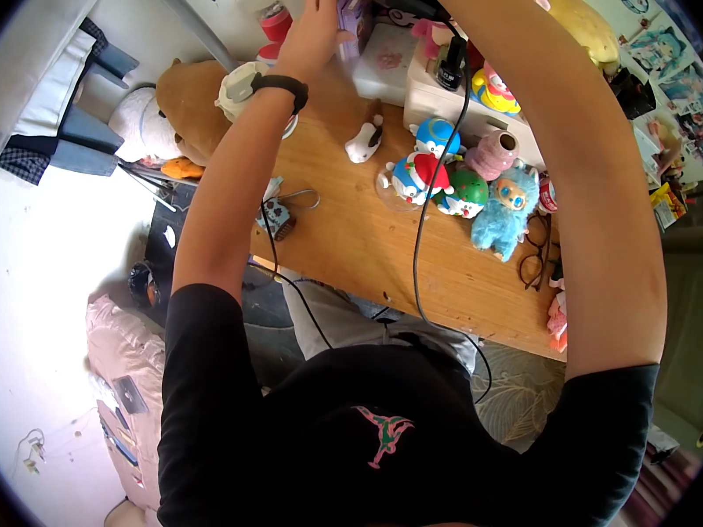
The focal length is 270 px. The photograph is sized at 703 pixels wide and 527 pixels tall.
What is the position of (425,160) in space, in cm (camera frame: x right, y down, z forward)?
(9.2, -12.7, 31.3)

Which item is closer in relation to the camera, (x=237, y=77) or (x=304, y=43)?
(x=304, y=43)

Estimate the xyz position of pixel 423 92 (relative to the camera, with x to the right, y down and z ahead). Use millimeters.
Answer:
(93, -218, 288)

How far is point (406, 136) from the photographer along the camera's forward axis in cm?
42.8

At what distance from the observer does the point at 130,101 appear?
2.189 feet

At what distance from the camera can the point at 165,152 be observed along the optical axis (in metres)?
0.876

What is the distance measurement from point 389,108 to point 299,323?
1.697 feet

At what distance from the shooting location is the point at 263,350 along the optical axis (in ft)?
4.118

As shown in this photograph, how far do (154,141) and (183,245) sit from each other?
3.014 feet

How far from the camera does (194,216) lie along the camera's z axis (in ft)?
0.755

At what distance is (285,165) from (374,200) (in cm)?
17.2

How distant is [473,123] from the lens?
1.039 ft

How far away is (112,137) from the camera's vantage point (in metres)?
0.584

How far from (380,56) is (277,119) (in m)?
0.242

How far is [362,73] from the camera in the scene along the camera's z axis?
365mm

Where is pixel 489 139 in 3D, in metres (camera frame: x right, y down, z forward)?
(0.170, -0.150, 0.275)

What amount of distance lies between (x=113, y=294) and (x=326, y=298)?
1.227 metres

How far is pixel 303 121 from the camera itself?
0.446 m

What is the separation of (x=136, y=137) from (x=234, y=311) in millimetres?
1065
